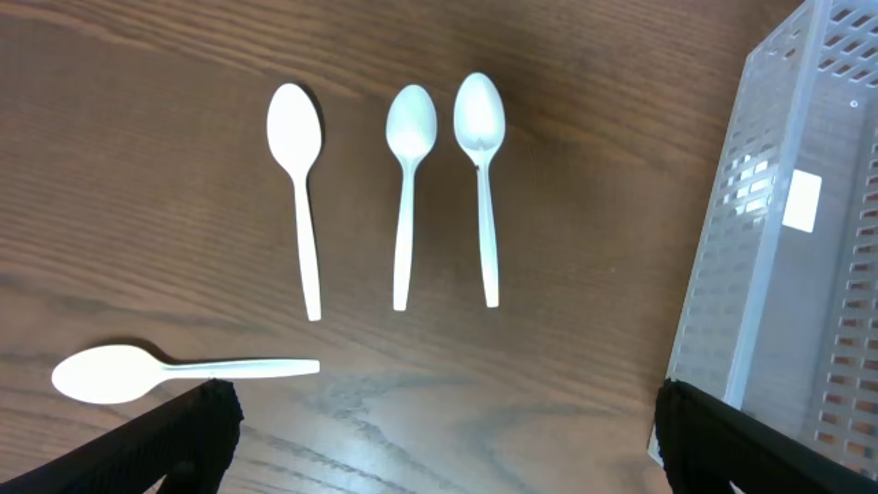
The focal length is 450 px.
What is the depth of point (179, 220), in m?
0.319
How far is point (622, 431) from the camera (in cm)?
31.0
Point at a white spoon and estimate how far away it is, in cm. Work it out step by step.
Location: (413, 111)
Edge pixels: (410, 85), (410, 268)
Apparent size = 268 - 85 = 183 px
Actual size ≈ 13.7 cm
Distance from the camera = focal length × actual size / apparent size = 450 × 13.7 / 183 = 33.7 cm
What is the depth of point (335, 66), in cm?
33.8
